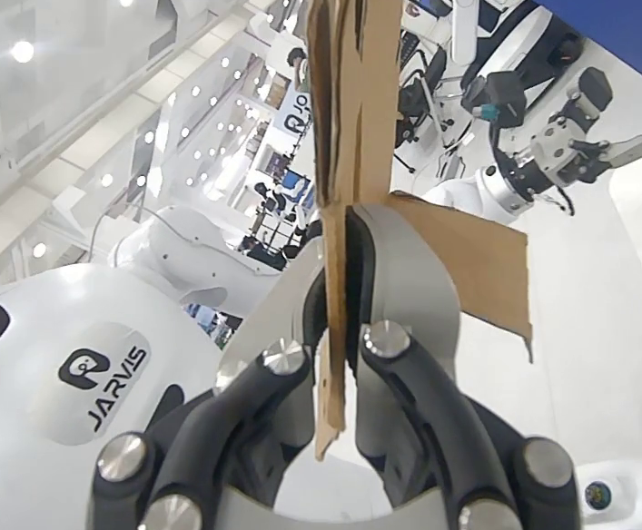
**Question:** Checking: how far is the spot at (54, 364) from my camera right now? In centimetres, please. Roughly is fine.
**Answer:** 32 cm.

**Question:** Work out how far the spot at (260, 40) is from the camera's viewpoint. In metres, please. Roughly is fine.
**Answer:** 6.17 m.

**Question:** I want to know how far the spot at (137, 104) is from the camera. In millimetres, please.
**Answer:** 5332 mm.

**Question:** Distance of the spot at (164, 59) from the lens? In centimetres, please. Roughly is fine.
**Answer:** 572 cm.

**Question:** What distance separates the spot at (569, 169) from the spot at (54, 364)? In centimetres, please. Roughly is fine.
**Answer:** 52 cm.

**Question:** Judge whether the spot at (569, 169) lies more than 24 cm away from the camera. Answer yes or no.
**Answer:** Yes.

